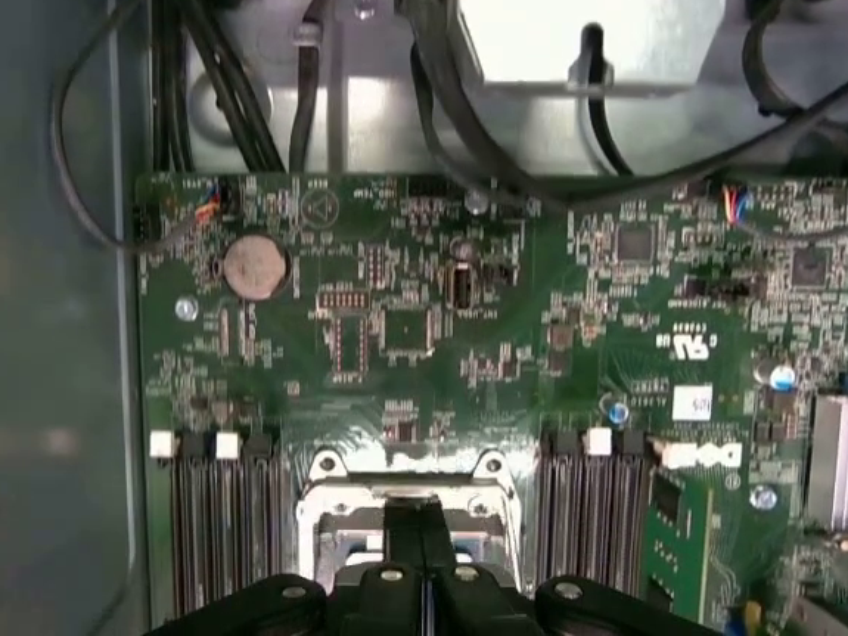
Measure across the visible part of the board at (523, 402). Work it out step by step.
True size ≈ 22.5 cm
Endpoints: (142, 396), (811, 408)
Apparent size = √((811 − 142)² + (408 − 396)²) = 669 px
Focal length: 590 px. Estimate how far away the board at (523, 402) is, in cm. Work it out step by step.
Depth = focal length × true size / apparent size = 590 × 22.5 / 669 = 19.8 cm
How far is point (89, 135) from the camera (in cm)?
16.5
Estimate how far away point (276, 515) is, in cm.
19.8
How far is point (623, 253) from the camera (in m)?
0.190
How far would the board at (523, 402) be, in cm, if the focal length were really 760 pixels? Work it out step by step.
Depth = focal length × true size / apparent size = 760 × 22.5 / 669 = 25.6 cm
